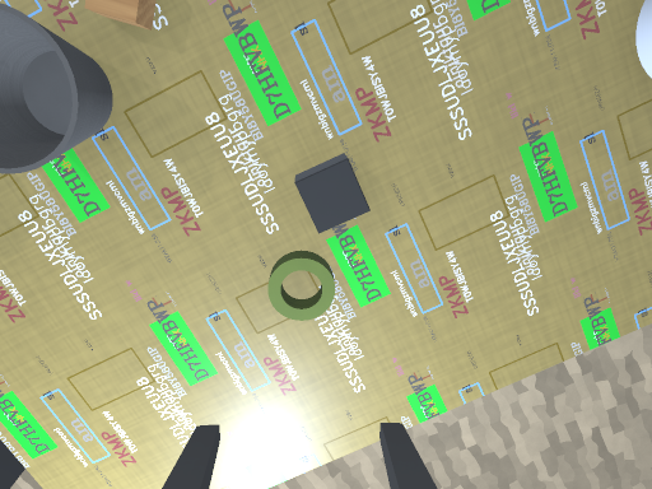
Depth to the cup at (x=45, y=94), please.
32 cm
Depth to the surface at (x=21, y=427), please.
40 cm
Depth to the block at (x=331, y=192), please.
32 cm
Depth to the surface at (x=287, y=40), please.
32 cm
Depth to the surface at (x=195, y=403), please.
40 cm
